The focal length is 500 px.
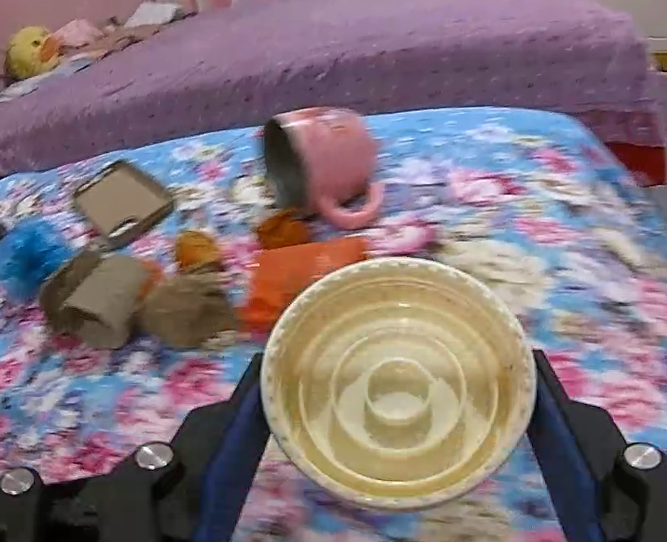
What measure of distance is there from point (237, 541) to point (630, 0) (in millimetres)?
2577

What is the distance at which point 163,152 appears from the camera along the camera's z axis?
51.0cm

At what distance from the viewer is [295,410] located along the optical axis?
106 mm

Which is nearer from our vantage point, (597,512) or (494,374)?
(597,512)

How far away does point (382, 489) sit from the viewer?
0.305ft

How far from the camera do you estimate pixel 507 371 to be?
98 millimetres

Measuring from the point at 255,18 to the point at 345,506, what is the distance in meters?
1.85

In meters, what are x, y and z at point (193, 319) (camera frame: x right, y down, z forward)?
(-0.077, 0.027, 0.264)

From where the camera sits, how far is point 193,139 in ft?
1.70

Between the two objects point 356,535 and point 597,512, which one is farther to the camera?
point 356,535

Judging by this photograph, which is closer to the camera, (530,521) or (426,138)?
(530,521)

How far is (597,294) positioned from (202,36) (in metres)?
1.66

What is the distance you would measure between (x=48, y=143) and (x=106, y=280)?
3.716 ft

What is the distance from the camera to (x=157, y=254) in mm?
374

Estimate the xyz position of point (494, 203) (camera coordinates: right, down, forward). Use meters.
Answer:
(0.109, -0.046, 0.323)

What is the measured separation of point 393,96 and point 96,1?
87.25 inches

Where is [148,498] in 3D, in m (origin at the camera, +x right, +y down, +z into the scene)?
(-0.029, 0.035, 0.067)

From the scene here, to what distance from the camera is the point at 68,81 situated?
148.6cm

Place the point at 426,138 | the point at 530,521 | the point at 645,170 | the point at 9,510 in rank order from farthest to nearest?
the point at 645,170 → the point at 426,138 → the point at 530,521 → the point at 9,510

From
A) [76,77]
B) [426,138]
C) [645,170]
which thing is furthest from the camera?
[76,77]

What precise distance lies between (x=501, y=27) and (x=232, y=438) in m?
1.03

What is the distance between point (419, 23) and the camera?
101.6cm

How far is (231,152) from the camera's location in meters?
0.47
